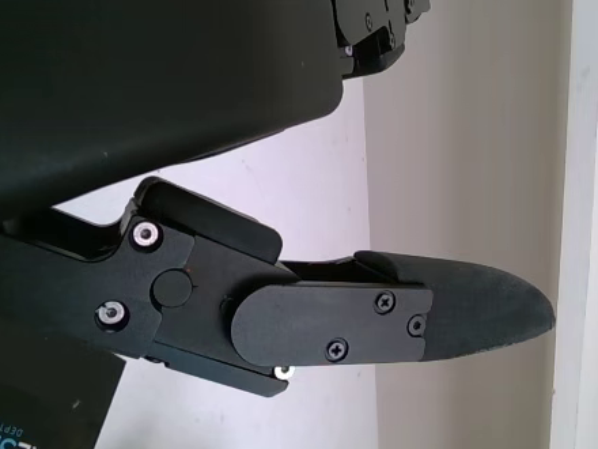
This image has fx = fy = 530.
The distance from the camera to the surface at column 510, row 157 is 56.1 cm.
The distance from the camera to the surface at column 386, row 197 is 62.4 cm.
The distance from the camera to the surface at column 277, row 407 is 42.6 cm.
